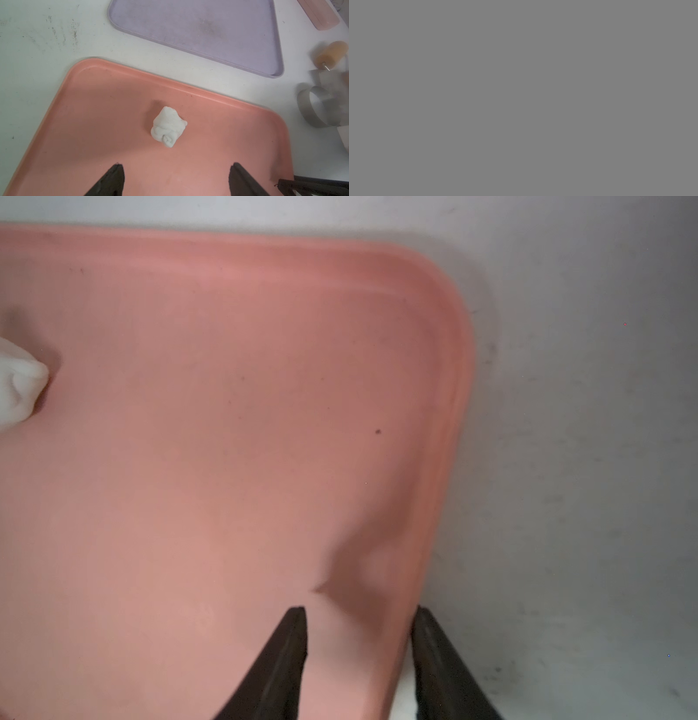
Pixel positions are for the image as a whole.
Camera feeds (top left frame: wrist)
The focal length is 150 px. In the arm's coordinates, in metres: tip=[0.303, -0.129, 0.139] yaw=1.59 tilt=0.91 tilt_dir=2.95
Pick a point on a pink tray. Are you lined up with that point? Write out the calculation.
Pink tray: at (106, 116)
Spot straight below the gripper: (154, 162)
Error right in the image ≈ -0.076 m
Error up in the image ≈ 0.057 m
Image right, in the arm's axes = (cos(yaw), sin(yaw)) = (cos(1.59), sin(1.59)) = (-0.019, 1.000)
Image up, in the arm's axes = (-sin(yaw), cos(yaw)) = (-1.000, -0.019)
Move = error right * image right + error up * image up = -0.076 * (-0.019, 1.000) + 0.057 * (-1.000, -0.019) = (-0.056, -0.077) m
Goal = tip + move = (0.303, -0.129) + (-0.056, -0.077) = (0.247, -0.206) m
Length of the move = sqrt((-0.056)^2 + (-0.077)^2) = 0.095 m
Lined up (within 0.02 m)? 0.095 >= 0.02, so no
